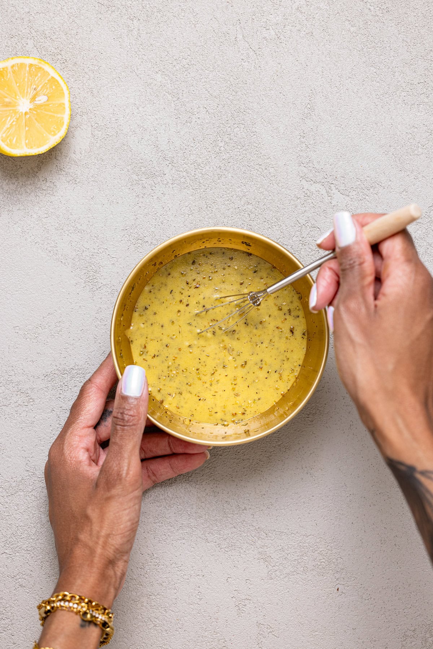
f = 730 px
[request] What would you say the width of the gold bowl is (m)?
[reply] ~0.157 m
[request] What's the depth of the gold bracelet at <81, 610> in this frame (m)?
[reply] ~0.479 m
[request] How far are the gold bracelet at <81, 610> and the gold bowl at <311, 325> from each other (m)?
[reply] ~0.255 m
